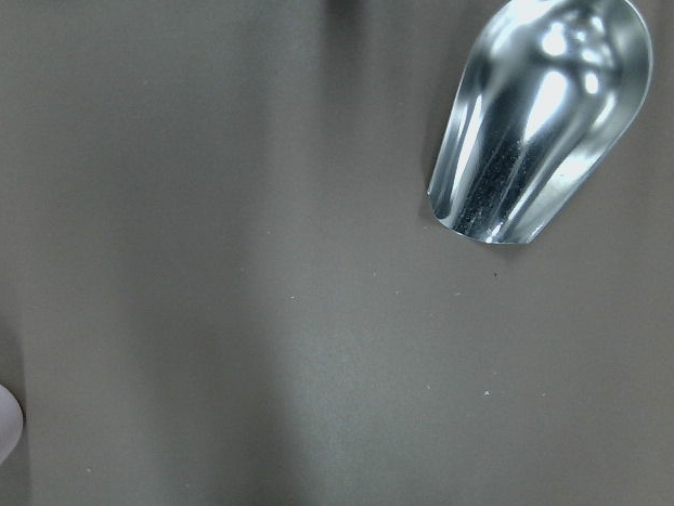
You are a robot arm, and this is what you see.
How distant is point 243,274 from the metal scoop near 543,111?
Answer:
Roughly 19.9 cm in a straight line.
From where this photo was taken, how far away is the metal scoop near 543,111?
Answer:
27.6 cm, roughly.
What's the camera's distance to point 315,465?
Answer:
I'd estimate 33.3 cm.
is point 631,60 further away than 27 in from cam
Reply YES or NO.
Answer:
NO
